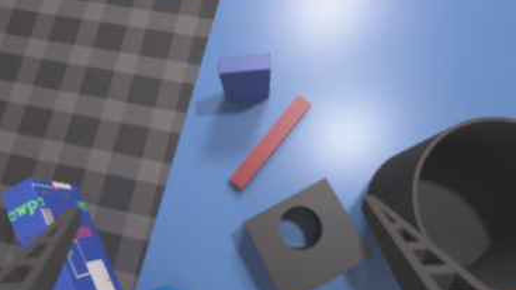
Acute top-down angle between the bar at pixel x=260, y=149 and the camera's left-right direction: 51°
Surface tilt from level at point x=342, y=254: 0°
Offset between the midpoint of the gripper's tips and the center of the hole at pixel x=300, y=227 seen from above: 2 inches
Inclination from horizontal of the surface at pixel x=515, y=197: 90°
